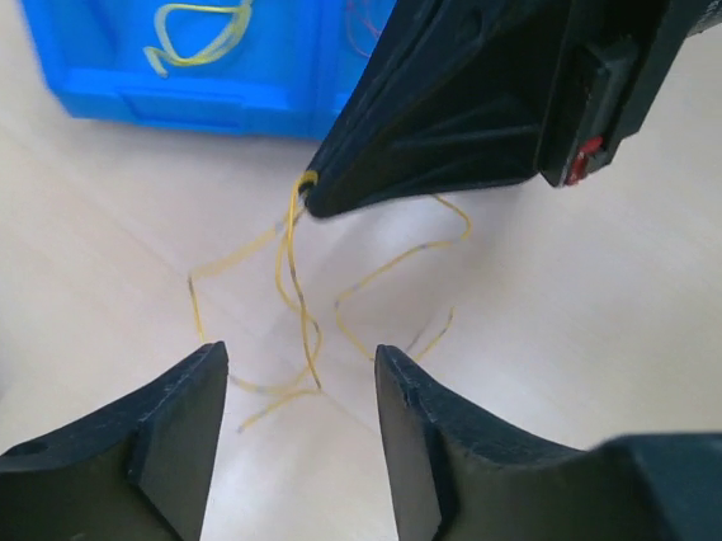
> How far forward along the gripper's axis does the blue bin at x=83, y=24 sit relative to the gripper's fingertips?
22.7 cm.
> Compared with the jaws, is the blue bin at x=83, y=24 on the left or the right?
Left.
